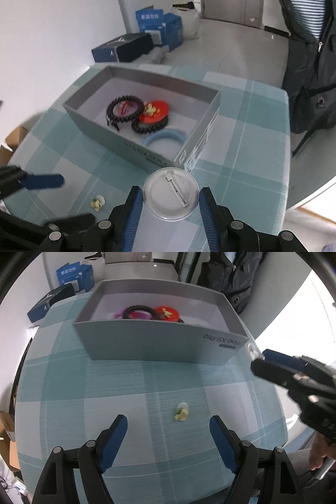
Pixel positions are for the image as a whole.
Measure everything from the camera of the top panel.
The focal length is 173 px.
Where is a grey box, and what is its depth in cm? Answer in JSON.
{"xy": [139, 152], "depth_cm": 15.6}
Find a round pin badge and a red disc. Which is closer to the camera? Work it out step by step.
Round pin badge: pixel (170, 194), depth ≈ 12.2 cm
Red disc: pixel (154, 110), depth ≈ 22.2 cm
Compare the depths: 12.2 < 22.2
Answer: round pin badge
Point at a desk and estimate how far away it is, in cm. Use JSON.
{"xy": [234, 193], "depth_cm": 16.8}
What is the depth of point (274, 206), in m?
0.151
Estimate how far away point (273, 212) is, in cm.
14.7
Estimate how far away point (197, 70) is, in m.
0.300
